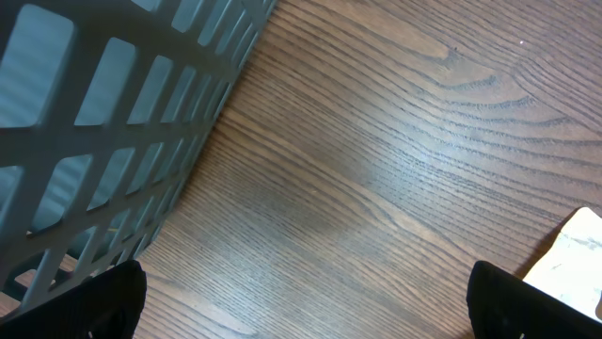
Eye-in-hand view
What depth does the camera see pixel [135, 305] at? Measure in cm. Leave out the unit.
9.2
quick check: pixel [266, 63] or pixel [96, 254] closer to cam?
pixel [96, 254]
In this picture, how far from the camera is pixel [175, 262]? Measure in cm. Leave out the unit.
27.3
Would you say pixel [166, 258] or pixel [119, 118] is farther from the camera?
pixel [166, 258]
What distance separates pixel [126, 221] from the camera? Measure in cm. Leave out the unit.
15.7
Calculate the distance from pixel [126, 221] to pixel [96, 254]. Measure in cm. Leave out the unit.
2.0
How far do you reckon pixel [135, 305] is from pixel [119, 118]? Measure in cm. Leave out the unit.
6.0
